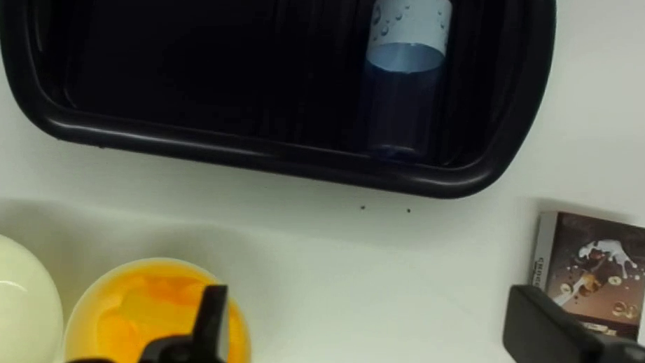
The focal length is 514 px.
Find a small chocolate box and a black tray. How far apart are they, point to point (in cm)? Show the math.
Small chocolate box: pixel (602, 271), depth ~ 24.9 cm
Black tray: pixel (234, 151), depth ~ 23.0 cm
Offset across the image ~ 18.5 cm
Depth offset = 24.9 - 23.0 = 1.9 cm
Distance = sqrt(offset across the image**2 + depth offset**2) = sqrt(18.5**2 + 1.9**2) = 18.6 cm
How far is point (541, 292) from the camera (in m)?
0.15
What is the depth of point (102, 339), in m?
0.23
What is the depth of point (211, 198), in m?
0.27
